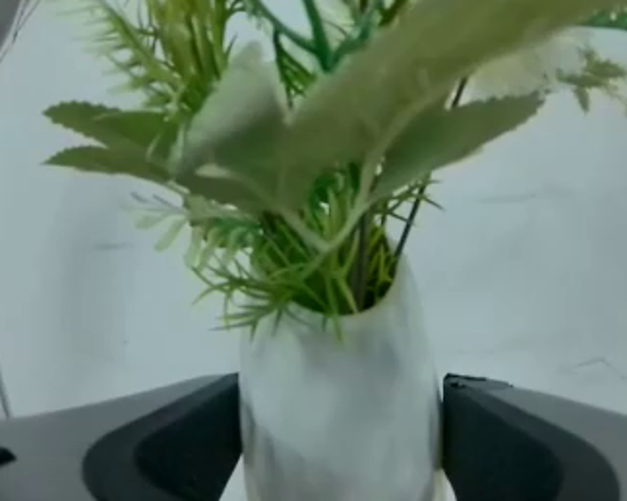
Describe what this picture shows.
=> A white vase filled with green leafy stems sits between two dark gripper fingers against a pale background.
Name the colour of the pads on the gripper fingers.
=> Black or dark grey
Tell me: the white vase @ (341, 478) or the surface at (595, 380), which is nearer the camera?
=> white vase @ (341, 478)
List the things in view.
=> Vase, green foliage, two gripper fingers, pale background surface
